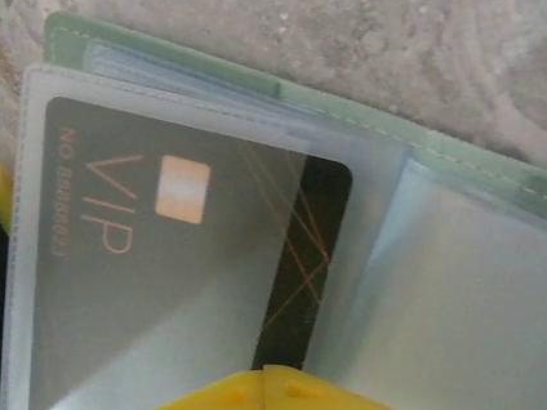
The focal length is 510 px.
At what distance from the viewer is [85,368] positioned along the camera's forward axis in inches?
4.23

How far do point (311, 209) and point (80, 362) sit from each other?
0.062m

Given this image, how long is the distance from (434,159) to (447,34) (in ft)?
0.065

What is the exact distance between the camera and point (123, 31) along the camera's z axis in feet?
0.366

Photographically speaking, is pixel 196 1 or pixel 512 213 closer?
pixel 512 213

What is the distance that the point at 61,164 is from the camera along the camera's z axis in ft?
0.312

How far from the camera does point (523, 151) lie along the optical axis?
78mm

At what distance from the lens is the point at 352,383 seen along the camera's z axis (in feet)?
0.331

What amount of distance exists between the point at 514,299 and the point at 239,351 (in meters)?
0.051

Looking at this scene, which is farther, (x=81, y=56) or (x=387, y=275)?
(x=81, y=56)

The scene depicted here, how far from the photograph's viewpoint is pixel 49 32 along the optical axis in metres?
0.123

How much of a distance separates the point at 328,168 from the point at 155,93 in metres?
0.033

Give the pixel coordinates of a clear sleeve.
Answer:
[102,370]

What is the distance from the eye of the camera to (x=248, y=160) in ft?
0.289

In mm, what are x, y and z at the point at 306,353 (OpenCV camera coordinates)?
(6, 29, 98)

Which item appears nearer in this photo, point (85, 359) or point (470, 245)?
point (470, 245)

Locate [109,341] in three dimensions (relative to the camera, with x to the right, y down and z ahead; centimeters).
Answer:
(-3.5, 2.9, 10.4)

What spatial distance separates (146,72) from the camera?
0.107 m
